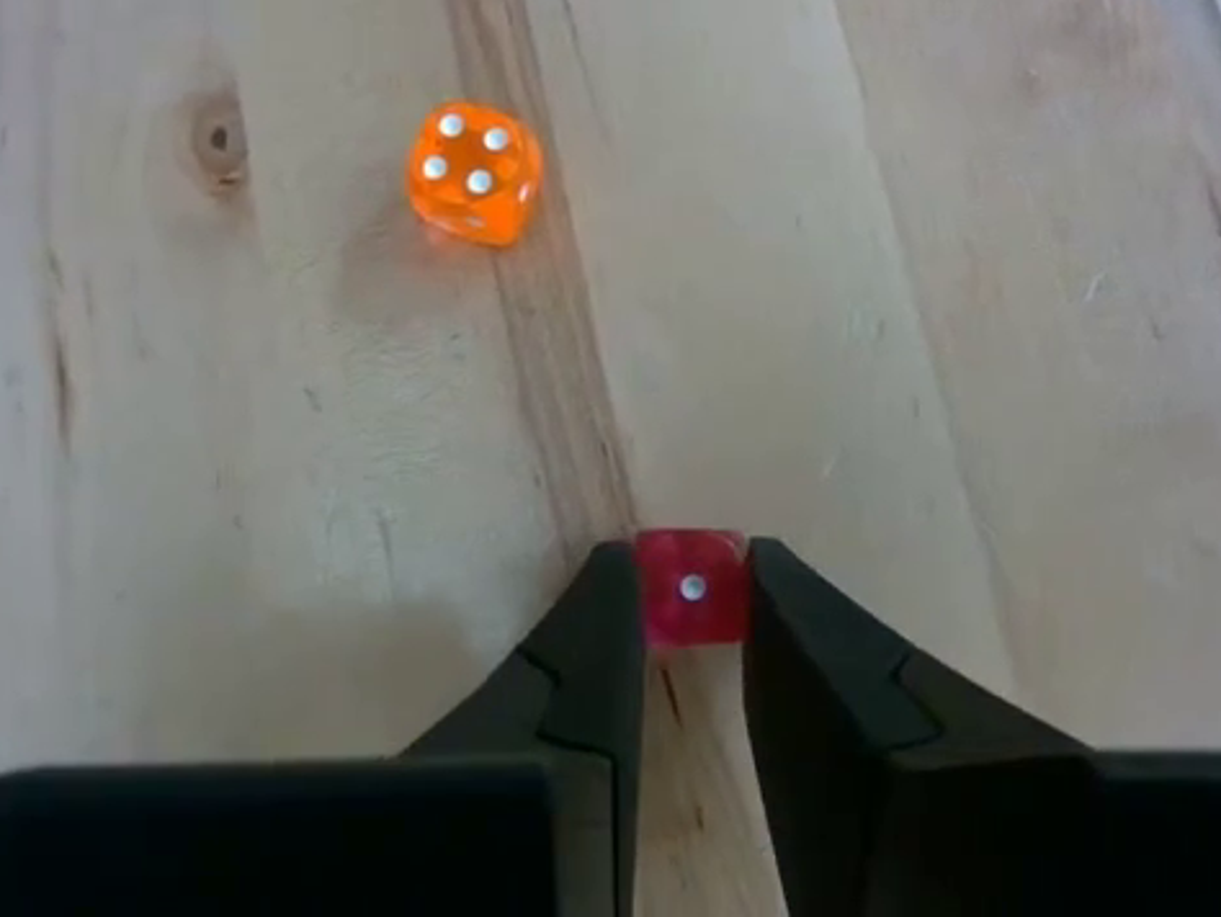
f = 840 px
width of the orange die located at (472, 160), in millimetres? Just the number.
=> 16
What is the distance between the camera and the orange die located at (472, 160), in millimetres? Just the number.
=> 105
